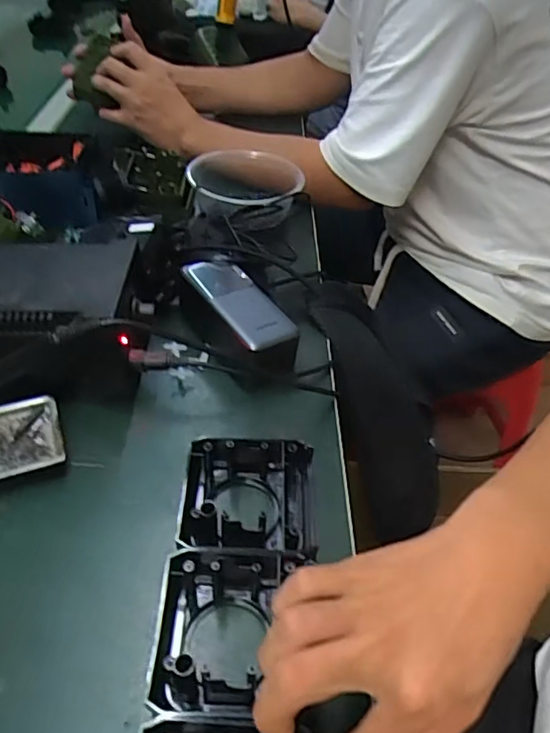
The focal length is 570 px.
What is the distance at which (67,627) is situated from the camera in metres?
0.336

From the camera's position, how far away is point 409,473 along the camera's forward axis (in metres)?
0.580

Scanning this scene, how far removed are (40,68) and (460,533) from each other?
4.263 ft

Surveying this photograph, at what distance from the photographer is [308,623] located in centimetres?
26.1

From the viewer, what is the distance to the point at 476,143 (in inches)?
28.08

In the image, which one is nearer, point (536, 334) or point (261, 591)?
point (261, 591)

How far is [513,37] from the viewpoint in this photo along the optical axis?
1.980ft

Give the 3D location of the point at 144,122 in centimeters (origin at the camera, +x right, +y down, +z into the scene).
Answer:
(-17.3, -32.4, 75.4)

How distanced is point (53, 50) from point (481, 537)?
131.1 cm

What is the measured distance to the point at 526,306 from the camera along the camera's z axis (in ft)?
2.673

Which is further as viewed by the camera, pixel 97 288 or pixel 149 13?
pixel 149 13

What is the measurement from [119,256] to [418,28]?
398mm

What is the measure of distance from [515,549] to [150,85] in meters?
0.698

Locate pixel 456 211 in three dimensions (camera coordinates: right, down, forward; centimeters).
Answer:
(25.1, -21.4, 78.6)

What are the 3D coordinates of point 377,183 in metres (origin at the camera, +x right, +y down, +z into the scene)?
(0.121, -0.215, 0.666)

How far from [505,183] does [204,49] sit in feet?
1.920

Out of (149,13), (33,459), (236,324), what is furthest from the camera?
(149,13)

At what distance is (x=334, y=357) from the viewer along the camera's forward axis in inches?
21.17

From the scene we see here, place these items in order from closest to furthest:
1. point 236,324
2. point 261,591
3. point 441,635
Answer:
1. point 441,635
2. point 261,591
3. point 236,324

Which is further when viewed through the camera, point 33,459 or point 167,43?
point 167,43

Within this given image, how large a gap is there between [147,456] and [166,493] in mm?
39

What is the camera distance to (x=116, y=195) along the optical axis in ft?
2.053

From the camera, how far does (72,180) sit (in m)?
0.621
